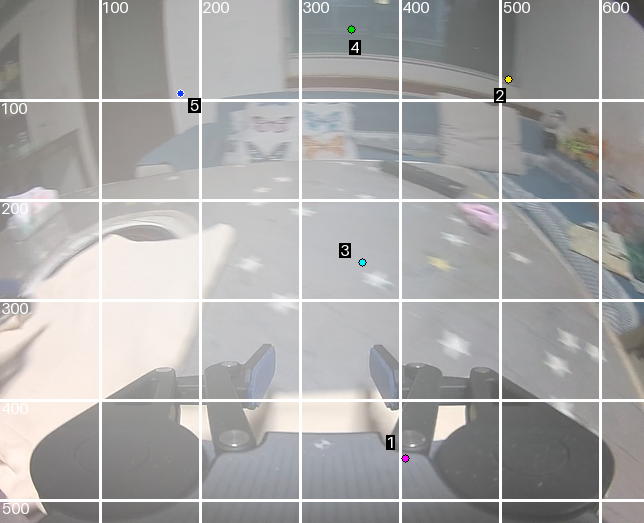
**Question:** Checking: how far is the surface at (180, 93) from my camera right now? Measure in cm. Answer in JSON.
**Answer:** {"answer_cm": 157.7}

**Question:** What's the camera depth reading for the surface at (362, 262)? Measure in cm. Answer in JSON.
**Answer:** {"answer_cm": 29.6}

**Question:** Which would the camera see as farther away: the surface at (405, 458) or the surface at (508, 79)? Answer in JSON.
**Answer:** {"answer": "surface at (508, 79)"}

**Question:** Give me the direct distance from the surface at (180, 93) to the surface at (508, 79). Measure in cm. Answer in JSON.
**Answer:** {"answer_cm": 278.6}

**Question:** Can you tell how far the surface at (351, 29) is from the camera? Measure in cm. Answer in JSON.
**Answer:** {"answer_cm": 178.9}

